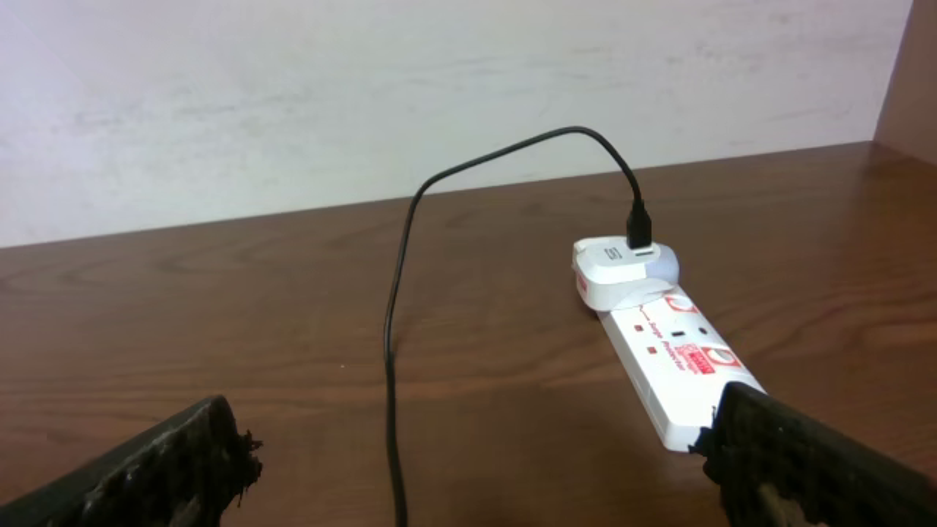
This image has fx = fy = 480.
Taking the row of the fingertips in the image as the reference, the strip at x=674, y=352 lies above it.
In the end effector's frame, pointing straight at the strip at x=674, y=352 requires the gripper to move down.
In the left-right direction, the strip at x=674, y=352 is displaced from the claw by 5.3 in right.
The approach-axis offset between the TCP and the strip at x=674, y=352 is 7.3 in.
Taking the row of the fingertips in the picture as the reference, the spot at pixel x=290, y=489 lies below it.
